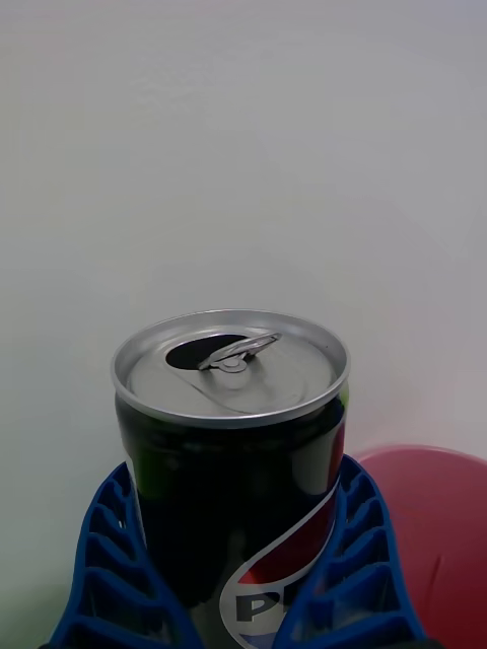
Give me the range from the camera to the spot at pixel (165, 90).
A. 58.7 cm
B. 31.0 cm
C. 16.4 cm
C. 16.4 cm
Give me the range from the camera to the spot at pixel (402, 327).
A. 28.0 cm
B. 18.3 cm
A. 28.0 cm
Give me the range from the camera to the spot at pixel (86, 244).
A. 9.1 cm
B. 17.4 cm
B. 17.4 cm
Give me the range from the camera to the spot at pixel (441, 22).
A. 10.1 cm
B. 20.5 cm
B. 20.5 cm
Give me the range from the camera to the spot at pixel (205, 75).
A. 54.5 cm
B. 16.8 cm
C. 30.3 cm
B. 16.8 cm
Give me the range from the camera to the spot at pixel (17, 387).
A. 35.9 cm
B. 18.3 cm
B. 18.3 cm
